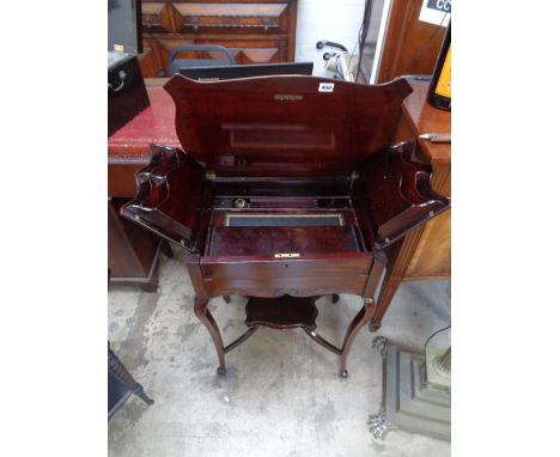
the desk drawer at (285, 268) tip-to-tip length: 450 mm
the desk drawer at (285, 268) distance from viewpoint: 1006 mm
